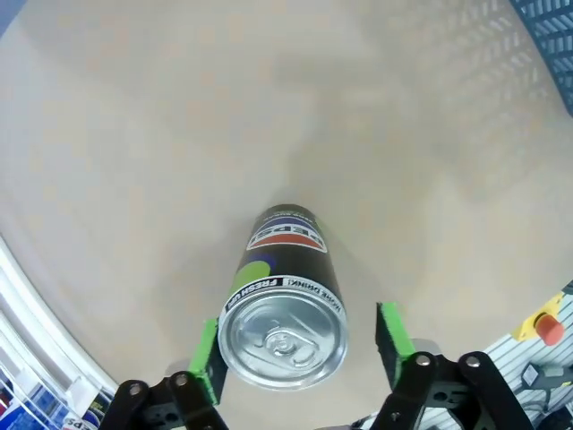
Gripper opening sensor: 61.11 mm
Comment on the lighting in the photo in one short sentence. The scene is brightly lit, with soft shadows falling across the surface.
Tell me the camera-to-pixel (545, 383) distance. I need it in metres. about 0.444 meters
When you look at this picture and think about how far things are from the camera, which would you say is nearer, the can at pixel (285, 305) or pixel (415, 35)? the can at pixel (285, 305)
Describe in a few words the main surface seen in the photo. A plain, light beige surface
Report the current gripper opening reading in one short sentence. The gripper opening reads 61.11 mm.
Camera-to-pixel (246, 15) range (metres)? about 0.208 meters
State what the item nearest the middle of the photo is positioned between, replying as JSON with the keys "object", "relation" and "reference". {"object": "drink can", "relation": "between", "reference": "gripper fingers with green pads"}
